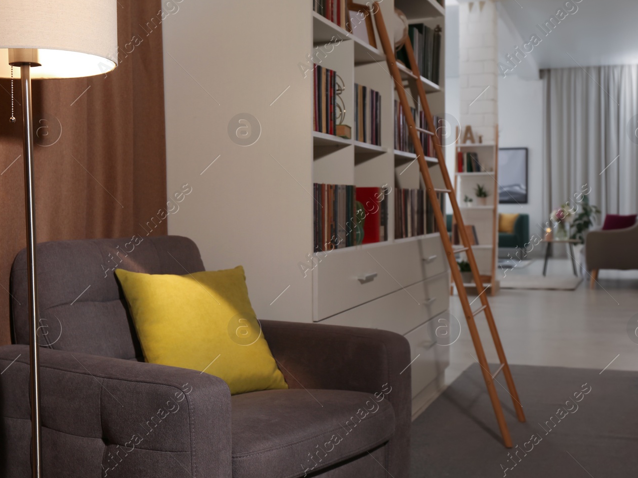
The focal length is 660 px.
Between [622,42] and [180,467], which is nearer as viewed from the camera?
[180,467]

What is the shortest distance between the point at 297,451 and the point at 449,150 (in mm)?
8290

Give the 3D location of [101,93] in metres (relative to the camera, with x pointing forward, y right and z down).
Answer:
(2.18, -0.71, -0.48)

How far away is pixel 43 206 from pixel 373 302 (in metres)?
1.26

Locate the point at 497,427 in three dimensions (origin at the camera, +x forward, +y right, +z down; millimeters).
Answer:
(2714, 737, 782)

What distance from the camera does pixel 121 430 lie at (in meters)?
1.39

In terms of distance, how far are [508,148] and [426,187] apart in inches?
346

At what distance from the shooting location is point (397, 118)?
2971 millimetres

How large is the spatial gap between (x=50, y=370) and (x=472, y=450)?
5.17ft

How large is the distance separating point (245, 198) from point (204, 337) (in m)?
0.63

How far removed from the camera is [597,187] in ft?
34.1

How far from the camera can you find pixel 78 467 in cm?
149

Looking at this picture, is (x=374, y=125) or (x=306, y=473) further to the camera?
(x=374, y=125)

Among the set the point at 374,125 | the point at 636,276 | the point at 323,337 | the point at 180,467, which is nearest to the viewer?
the point at 180,467

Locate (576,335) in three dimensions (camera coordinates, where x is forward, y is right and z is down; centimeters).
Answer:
(460, 182, 68)

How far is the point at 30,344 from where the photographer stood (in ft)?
4.48

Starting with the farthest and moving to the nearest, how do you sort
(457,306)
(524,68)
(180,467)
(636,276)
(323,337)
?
(524,68)
(636,276)
(457,306)
(323,337)
(180,467)

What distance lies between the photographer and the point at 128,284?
1816 millimetres

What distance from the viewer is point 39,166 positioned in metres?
1.96

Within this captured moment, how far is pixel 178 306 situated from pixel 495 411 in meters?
1.34

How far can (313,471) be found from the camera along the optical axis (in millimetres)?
1567

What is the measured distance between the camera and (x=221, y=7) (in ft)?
7.50
